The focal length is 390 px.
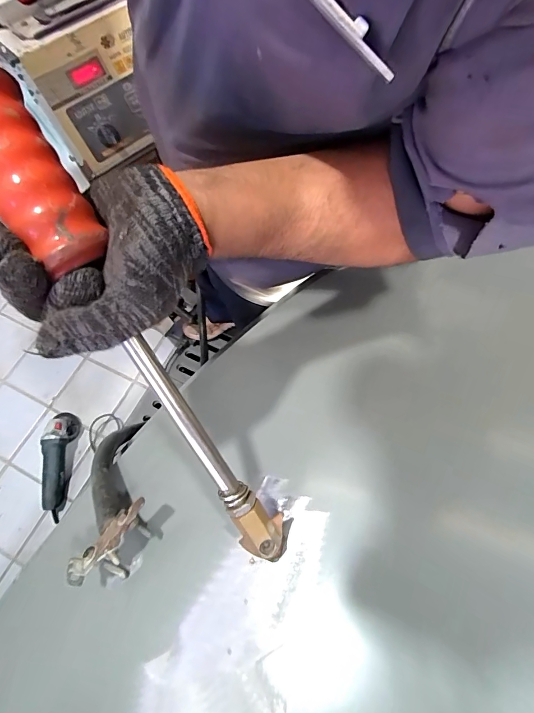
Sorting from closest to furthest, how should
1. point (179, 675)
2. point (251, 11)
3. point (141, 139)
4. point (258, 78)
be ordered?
1. point (251, 11)
2. point (258, 78)
3. point (179, 675)
4. point (141, 139)

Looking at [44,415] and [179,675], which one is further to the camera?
[44,415]

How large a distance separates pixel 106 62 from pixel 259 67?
657 millimetres

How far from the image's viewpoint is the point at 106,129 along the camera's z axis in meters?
0.753

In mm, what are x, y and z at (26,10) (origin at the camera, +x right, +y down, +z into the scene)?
(-431, -620, 703)

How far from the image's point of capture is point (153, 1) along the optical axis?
0.917 feet

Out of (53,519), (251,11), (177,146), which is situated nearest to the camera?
(251,11)

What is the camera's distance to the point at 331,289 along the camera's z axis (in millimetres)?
498

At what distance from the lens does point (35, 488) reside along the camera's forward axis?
3.984 ft

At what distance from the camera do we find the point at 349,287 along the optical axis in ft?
1.634

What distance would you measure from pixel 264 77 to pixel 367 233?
0.403 ft

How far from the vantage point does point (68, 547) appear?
1211 mm

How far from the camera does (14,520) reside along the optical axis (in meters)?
1.178

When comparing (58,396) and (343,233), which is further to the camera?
(58,396)

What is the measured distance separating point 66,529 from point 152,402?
45.4 centimetres

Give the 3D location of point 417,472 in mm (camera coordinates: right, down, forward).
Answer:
(212, 163, 552)

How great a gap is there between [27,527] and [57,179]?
1.266 m

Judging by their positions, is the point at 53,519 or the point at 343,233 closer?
the point at 343,233

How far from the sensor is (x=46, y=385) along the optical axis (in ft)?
4.291

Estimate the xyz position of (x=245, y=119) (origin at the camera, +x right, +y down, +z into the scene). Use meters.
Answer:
(-0.016, -0.176, 0.291)

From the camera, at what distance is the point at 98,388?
141.6 cm

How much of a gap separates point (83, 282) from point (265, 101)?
0.573 feet

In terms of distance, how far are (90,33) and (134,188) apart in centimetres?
71.0
